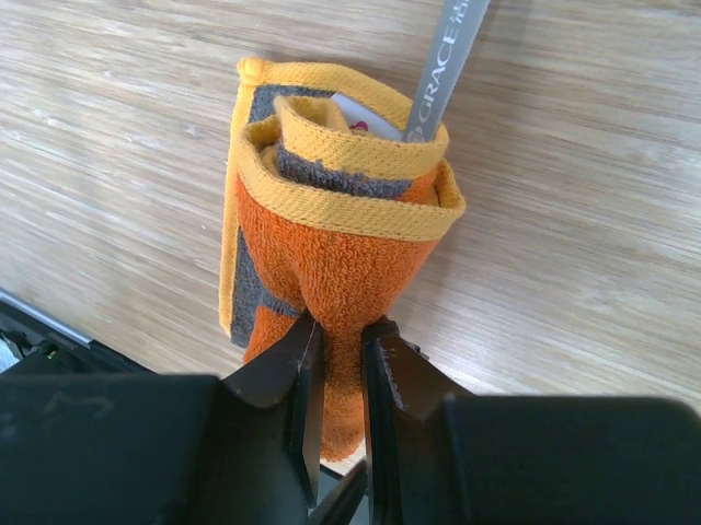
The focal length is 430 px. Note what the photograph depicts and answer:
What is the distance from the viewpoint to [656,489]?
3.0cm

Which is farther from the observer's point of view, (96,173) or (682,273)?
(96,173)

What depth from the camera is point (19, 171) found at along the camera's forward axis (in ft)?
0.872

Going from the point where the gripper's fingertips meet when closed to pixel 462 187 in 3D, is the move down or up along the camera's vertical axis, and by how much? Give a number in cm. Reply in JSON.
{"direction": "up", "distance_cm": 4.3}

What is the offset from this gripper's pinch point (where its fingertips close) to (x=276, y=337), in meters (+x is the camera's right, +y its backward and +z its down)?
(-0.024, -0.005, 0.009)

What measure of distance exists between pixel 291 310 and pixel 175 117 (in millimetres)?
105

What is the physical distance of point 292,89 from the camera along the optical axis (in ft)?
0.466

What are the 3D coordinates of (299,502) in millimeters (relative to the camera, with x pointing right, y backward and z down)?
(-10, -79, 45)

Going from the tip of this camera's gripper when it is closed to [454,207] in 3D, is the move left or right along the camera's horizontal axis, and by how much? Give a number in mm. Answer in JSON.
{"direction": "right", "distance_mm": 30}

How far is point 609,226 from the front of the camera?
0.128 meters

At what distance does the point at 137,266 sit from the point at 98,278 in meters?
0.053

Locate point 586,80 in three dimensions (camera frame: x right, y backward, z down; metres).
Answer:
(0.062, -0.112, -0.048)

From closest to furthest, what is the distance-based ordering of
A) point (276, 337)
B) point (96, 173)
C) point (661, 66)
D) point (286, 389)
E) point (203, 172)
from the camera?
point (286, 389)
point (661, 66)
point (276, 337)
point (203, 172)
point (96, 173)

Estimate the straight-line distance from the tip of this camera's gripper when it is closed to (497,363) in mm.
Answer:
70

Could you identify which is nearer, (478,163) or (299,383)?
(299,383)

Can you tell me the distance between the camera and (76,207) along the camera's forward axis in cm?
25.7

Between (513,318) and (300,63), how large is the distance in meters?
0.117

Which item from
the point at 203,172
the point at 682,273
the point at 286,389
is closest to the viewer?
the point at 286,389

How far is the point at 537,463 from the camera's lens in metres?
0.031

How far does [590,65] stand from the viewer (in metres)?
0.110

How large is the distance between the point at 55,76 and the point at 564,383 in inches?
10.52

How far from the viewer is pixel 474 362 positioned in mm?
179

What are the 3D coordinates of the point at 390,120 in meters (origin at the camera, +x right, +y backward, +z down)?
(0.012, -0.131, -0.043)

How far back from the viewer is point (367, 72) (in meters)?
0.137

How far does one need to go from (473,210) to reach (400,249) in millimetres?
51

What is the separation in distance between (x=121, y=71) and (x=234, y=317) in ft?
0.389
